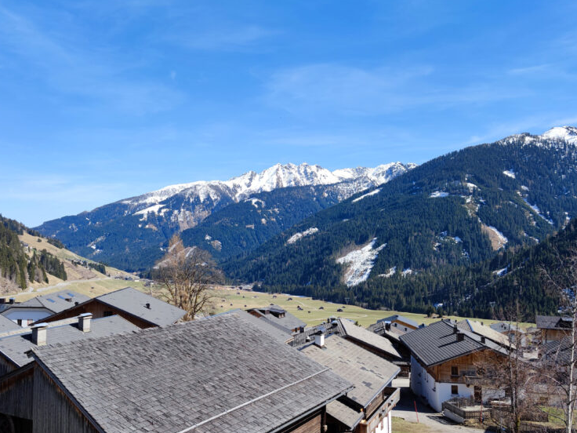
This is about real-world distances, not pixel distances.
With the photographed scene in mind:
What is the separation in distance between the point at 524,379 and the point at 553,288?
1489 centimetres

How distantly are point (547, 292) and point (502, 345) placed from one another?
42.2 m

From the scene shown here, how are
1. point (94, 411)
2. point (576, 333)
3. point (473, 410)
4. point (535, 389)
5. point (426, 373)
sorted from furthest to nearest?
point (426, 373) > point (473, 410) > point (535, 389) > point (576, 333) > point (94, 411)

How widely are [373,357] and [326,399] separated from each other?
833 inches

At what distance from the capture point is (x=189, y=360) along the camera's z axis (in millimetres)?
24105

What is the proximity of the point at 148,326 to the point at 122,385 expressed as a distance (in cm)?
3873

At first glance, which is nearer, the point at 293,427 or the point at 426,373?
the point at 293,427

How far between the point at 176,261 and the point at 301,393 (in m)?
48.4

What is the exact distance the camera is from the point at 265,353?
95.7ft

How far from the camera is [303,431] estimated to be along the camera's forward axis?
88.2 feet

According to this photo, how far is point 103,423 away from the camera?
16.9 metres

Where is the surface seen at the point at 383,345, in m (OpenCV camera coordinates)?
(13.16, 18.13, 67.62)

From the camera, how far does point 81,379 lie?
18857 millimetres

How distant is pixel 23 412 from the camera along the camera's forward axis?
22000 mm

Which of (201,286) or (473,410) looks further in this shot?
(201,286)

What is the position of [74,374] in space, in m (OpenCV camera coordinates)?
(-8.84, 6.53, 18.93)

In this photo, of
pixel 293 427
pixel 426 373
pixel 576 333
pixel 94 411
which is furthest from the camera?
pixel 426 373

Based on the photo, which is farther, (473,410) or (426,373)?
(426,373)

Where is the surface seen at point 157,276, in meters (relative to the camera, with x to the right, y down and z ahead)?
(-21.04, 9.72, 75.01)

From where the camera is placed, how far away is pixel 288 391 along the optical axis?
25936mm

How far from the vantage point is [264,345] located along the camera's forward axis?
30416 millimetres

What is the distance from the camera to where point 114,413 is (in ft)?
58.4

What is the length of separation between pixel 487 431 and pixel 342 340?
16.2 m
